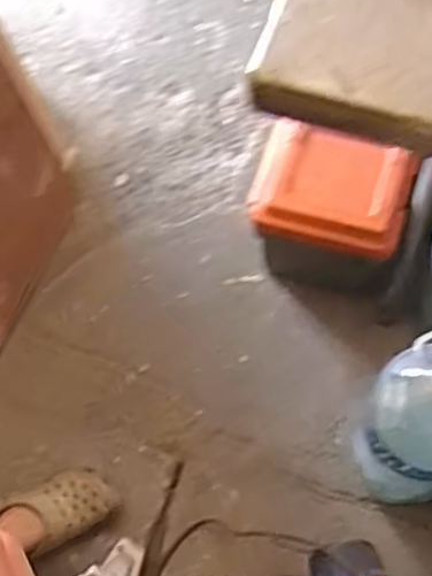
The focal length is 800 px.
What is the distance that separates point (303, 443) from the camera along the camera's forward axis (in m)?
1.327

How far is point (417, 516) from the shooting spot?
4.166ft

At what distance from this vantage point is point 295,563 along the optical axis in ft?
4.005

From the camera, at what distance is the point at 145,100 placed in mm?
1674

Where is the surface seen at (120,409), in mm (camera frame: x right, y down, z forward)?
(-166, 212, 1357)

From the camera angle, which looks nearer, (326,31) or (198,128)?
(326,31)

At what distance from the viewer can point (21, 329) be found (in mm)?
1411

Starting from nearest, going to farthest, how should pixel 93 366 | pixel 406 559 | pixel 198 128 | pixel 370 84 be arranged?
1. pixel 370 84
2. pixel 406 559
3. pixel 93 366
4. pixel 198 128

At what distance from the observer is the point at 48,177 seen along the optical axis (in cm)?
143.8

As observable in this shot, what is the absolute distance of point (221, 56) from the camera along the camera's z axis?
1713mm

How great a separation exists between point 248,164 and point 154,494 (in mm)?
674

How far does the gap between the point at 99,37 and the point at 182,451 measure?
91.7 centimetres

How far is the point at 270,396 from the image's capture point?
1.366 m

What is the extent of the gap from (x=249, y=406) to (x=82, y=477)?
12.53 inches

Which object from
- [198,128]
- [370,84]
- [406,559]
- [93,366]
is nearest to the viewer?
[370,84]

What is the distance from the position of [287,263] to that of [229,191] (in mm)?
203

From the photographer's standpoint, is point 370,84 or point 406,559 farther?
point 406,559

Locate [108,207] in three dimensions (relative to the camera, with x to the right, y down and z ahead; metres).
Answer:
(-0.207, -0.151, 1.548)

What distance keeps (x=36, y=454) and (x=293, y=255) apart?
0.574 meters

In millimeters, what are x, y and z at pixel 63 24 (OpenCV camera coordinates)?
(-324, -550, 1751)

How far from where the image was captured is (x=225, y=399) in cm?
137.1

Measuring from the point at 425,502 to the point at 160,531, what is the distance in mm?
434

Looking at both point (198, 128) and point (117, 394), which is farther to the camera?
point (198, 128)
